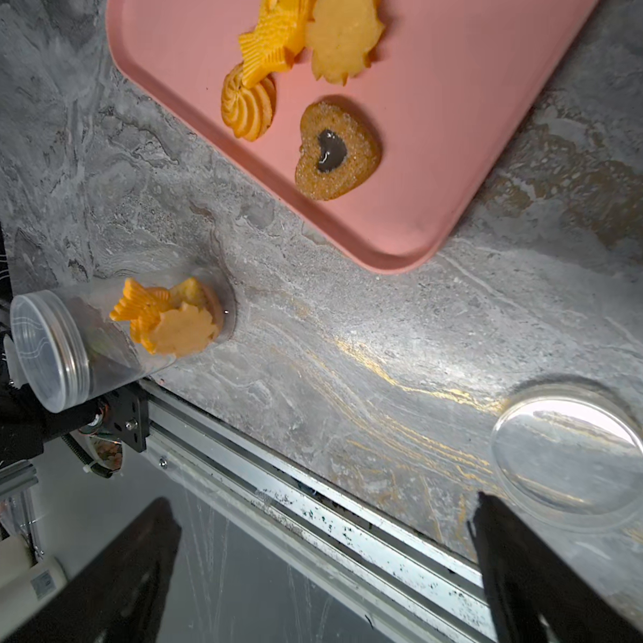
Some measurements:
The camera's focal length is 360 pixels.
What is the position of the brown heart cookie expressed in the camera frame? Axes: x right, y down, z forward. Answer in centimeters.
(0.6, -7.7, 19.6)
Locate the jar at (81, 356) in 3D relative to the camera. Output x, y, z in centimeters, where the axes are x right, y down, z forward.
(-13.5, 2.1, 19.7)
Tell me the x, y and z of the lid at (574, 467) as seen from the camera, in centimeters, with x right, y down, z forward.
(12.0, 6.9, 17.5)
